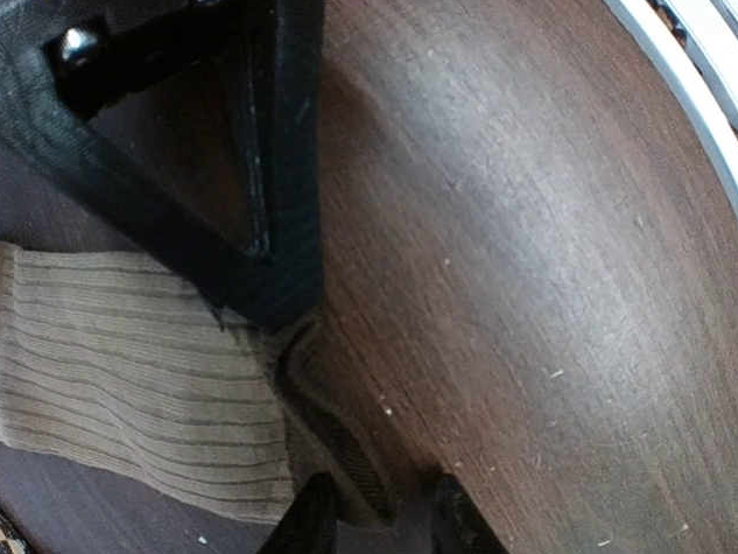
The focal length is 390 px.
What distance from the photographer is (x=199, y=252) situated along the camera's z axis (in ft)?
0.206

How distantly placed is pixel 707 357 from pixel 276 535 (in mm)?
121

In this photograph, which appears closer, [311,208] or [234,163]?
[311,208]

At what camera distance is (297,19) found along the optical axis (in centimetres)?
5.6

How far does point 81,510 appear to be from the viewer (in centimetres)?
11.4

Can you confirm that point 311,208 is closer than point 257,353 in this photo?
Yes

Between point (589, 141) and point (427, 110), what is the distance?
0.139 feet

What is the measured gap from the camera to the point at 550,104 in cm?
8.6

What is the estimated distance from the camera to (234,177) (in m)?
0.097

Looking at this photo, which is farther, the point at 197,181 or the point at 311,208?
the point at 197,181

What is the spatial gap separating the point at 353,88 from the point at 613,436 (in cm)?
11.6

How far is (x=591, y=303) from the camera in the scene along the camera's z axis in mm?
87

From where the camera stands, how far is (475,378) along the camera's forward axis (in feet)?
0.302

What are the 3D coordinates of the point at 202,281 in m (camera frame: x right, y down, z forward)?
(-0.029, 0.001, 0.065)

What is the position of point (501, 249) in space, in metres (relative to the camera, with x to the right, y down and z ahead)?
(0.032, -0.007, 0.090)

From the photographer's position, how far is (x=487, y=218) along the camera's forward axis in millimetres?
90

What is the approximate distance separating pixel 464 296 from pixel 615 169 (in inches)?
2.05

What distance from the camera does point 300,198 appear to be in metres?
0.073

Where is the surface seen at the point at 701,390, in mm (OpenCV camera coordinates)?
(97, 32, 83)

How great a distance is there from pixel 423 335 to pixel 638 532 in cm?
10.0

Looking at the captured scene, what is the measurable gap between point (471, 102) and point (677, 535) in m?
0.154
